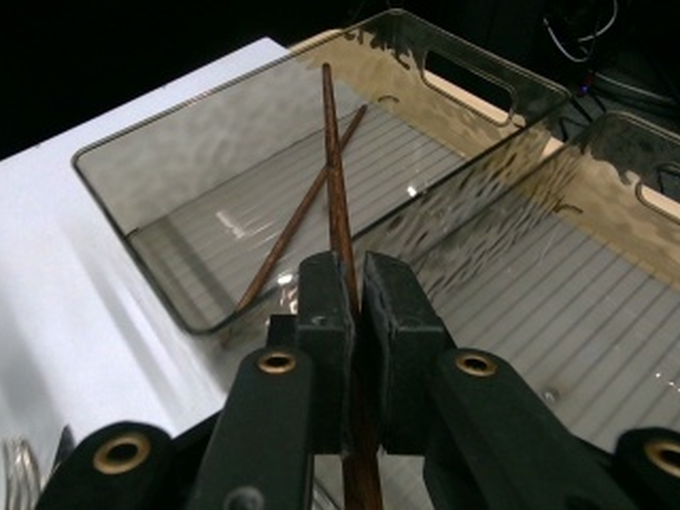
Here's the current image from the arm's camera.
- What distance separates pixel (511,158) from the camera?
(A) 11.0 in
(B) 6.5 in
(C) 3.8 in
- A
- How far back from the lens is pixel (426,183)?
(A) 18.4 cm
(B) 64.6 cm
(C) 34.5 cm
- C
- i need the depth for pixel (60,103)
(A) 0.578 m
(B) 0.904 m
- A
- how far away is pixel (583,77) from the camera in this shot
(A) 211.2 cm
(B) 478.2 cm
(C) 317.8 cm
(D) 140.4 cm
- D
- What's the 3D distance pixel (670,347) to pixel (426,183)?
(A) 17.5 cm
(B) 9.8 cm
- A
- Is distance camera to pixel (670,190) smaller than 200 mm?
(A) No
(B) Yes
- A
